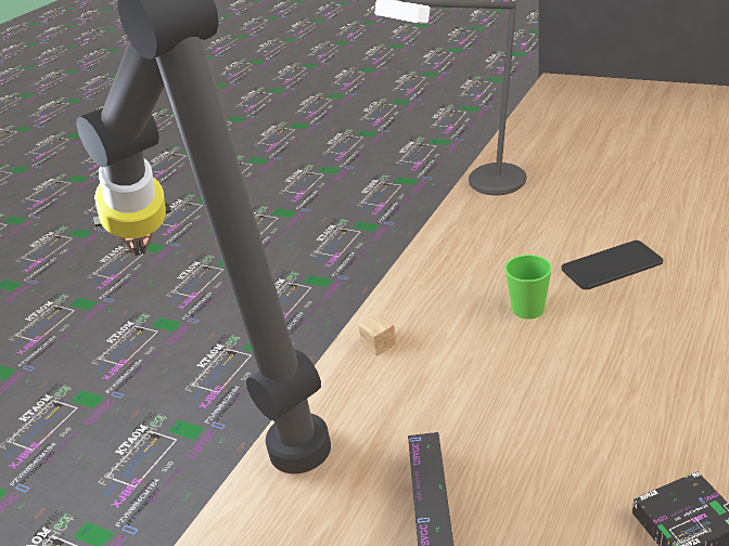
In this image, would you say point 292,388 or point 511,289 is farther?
point 511,289

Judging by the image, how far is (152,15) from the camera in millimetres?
702

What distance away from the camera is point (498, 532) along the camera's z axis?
89.2 cm

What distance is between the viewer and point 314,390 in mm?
964

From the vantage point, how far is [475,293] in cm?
126.5

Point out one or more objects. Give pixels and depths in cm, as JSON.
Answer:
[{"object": "cube", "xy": [378, 335], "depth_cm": 115.2}, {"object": "box", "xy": [689, 515], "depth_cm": 84.4}, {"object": "phone", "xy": [611, 264], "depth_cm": 126.7}, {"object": "cup", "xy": [528, 291], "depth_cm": 115.5}]

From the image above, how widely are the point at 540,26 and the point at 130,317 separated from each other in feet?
4.736

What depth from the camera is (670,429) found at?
0.981m

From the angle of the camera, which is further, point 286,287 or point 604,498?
point 286,287

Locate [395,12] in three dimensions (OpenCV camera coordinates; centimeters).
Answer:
(4.7, -39.9, 120.3)

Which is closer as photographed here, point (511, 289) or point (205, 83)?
point (205, 83)

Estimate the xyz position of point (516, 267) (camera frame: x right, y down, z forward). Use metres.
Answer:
(0.234, -0.009, 1.201)

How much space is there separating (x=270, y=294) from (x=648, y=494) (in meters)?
0.480

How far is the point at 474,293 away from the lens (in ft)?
4.152

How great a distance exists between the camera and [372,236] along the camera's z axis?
8.589 feet

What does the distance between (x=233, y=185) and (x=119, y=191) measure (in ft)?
0.729

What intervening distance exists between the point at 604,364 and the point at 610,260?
247 millimetres

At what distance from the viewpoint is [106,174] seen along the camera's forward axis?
0.963m
